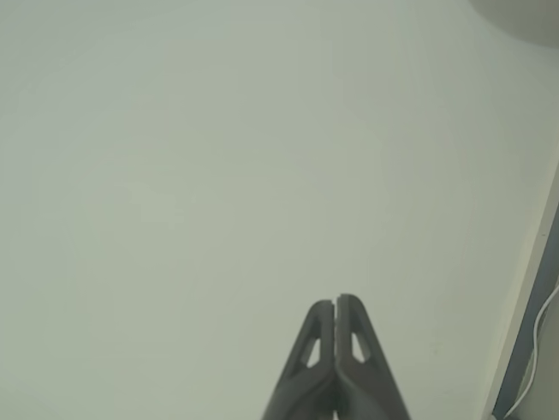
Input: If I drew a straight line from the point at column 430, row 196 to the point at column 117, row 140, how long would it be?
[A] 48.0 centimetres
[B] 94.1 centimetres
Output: A
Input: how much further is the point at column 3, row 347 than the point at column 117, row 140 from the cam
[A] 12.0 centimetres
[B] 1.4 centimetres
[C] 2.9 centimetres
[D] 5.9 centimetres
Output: A
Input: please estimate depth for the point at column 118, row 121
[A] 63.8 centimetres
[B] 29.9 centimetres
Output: A
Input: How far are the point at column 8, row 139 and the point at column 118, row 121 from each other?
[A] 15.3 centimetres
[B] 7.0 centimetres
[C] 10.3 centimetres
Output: A
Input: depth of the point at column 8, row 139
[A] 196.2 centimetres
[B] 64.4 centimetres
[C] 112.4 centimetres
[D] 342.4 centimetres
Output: B
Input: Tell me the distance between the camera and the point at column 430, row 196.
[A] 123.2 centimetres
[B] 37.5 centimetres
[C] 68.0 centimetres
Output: C
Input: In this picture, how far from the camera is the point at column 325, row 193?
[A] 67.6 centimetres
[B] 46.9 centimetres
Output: A
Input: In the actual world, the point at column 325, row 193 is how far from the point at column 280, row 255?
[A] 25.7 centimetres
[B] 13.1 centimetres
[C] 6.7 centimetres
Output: B
